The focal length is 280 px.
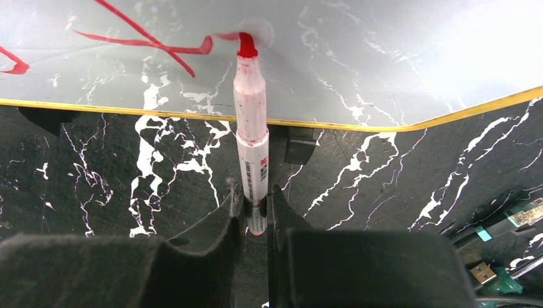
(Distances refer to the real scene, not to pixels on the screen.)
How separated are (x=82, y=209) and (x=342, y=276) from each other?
249 mm

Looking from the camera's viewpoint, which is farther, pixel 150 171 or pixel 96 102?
pixel 150 171

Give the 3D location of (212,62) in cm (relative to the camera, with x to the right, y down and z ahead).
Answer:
(-1.8, -2.9, 8.5)

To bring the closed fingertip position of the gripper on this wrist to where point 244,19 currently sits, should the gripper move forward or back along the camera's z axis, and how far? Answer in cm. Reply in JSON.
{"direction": "back", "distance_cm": 8.6}

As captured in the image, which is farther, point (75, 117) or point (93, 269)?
point (75, 117)

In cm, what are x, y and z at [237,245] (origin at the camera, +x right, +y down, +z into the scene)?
(-0.8, 2.2, 6.8)

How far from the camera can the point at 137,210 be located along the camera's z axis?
0.709ft

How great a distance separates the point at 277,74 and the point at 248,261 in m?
0.19

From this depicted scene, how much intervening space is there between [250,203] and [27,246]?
0.09 m

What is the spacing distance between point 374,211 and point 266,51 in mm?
158

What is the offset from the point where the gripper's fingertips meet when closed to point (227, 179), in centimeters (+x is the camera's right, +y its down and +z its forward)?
(-2.3, -0.1, 4.5)

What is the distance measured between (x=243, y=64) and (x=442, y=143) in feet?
0.49

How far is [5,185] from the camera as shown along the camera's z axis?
8.43 inches

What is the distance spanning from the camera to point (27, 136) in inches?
7.49

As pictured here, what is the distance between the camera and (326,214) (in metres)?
0.20

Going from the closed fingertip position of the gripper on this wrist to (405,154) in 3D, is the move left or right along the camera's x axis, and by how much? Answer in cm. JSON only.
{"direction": "right", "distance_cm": 9.2}

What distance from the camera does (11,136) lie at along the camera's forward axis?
7.53 inches

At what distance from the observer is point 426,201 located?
0.624 feet

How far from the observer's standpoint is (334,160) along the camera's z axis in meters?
0.18

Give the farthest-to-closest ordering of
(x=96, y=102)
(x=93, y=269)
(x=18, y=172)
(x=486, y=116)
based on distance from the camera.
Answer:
1. (x=18, y=172)
2. (x=486, y=116)
3. (x=96, y=102)
4. (x=93, y=269)

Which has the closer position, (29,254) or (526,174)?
(29,254)

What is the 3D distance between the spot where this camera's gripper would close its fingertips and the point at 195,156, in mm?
61

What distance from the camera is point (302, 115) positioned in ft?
0.42

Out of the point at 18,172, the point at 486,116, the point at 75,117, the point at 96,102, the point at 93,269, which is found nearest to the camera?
the point at 93,269

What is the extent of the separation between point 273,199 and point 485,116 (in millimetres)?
136

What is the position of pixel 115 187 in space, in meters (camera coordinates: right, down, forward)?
(-0.117, 0.022, 0.206)

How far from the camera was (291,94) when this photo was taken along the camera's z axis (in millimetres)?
103
